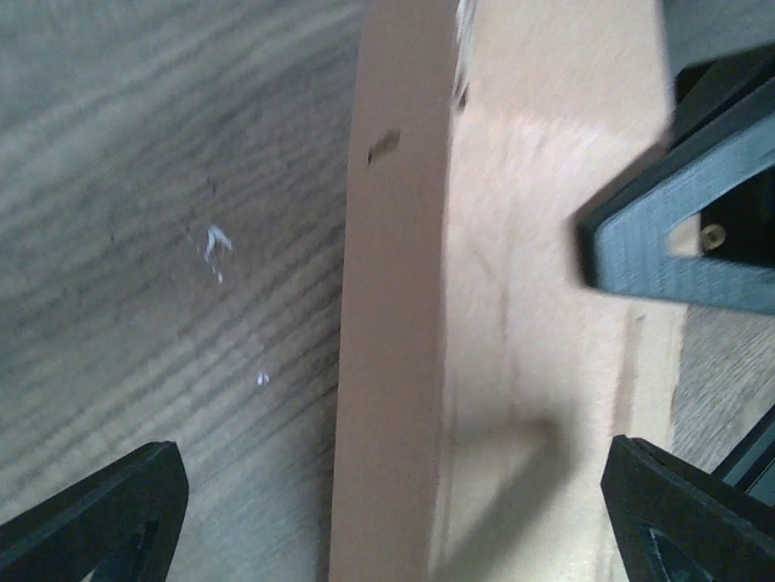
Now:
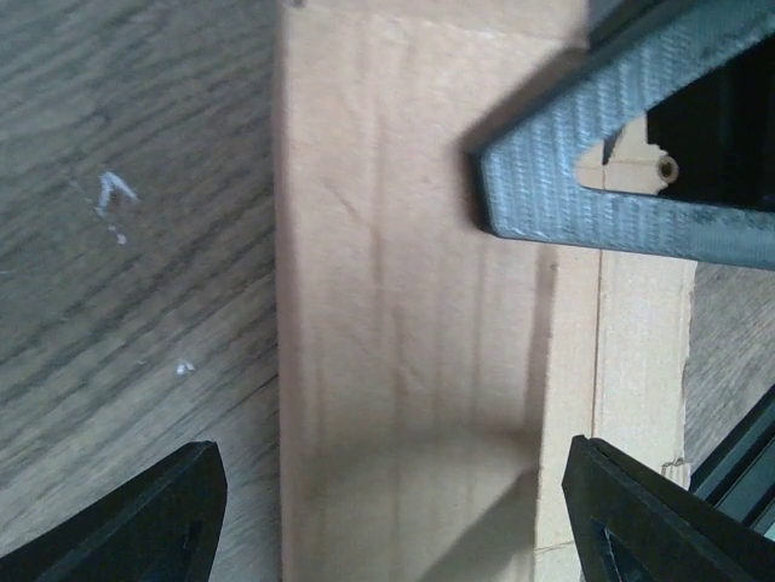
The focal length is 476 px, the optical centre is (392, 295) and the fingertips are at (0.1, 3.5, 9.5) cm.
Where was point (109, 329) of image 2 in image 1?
[208, 347]
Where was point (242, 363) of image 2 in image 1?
[307, 376]
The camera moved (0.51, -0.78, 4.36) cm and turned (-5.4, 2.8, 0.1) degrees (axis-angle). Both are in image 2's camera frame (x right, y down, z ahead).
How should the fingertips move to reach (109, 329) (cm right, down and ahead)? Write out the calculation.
Match in image 1: (208, 347)
Lens distortion: small
Corrected for the turn = (208, 347) rotated by (5.4, -2.8, -0.1) degrees = (182, 303)
Parallax in x = 182 − 109 = 73 px
Pixels from centre = 182 − 392 = -210 px
Depth = (focal length × move right − pixels from centre × move ahead) / parallax = (476 × 0.51 − (-210) × 4.36) / 73 = (242.76 − (-915.6)) / 73 = 1158.36 / 73 = 15.9 cm
Right of the camera ≈ -9.6 cm
Down from the camera ≈ 1.1 cm
From the fingertips = (right, down, depth) − fingertips = (-9.6, 1.1, 15.9) − (0.1, 3.5, 9.5) = (-9.7, -2.4, 6.4) cm
Would closing now pinch that exact spot? no
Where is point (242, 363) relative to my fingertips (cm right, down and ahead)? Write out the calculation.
Match in image 1: (307, 376)
Lens distortion: small
Corrected for the turn = (307, 376) rotated by (5.4, -2.8, -0.1) degrees = (284, 331)
Parallax in x = 284 − 242 = 42 px
Pixels from centre = 284 − 392 = -108 px
Depth = (focal length × move right − pixels from centre × move ahead) / parallax = (476 × 0.51 − (-108) × 4.36) / 42 = (242.76 − (-470.88)) / 42 = 713.64 / 42 = 17.0 cm
Right of the camera = (x − centre x) × depth / focal length = (242 − 392) × 17.0 / 476 = -5.4 cm
Down from the camera = (y − centre y) × depth / focal length = (363 − 295) × 17.0 / 476 = 2.4 cm
From the fingertips = (right, down, depth) − fingertips = (-5.4, 2.4, 17.0) − (0.1, 3.5, 9.5) = (-5.5, -1.1, 7.5) cm
Would closing now pinch that exact spot? no
